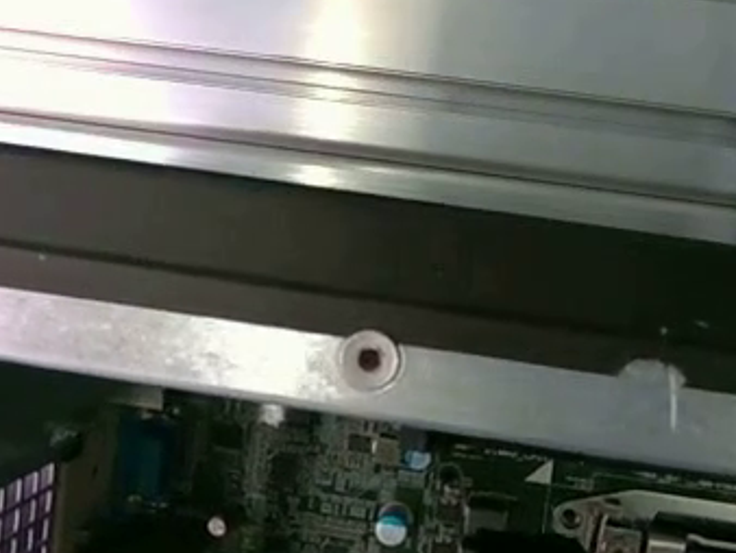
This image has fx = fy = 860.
### What's the camera depth reading for pixel (1, 116), in cm?
Maybe 25.5 cm.

### Would you say pixel (212, 401) is behind pixel (630, 271), depth-wise, from the camera's view?
yes

### Pixel (140, 146) from pixel (615, 308), distance, in cm?
It comes to 20.6 cm.

### Measure how far pixel (684, 22) and pixel (203, 151) are from each other. Answer in cm.
I get 14.1 cm.

### So how far away from us is pixel (615, 308) in this picture, in cm?
Around 6.8 cm.

### How far would I have to move to get from pixel (212, 401) to pixel (1, 116) in a straight line, in cm?
It's about 10.2 cm.

### Say the depth of pixel (203, 151). Answer in cm.
25.2 cm, roughly.

### Please report the distance between the lens and pixel (140, 146). Answer in cm.
25.2 cm, roughly.

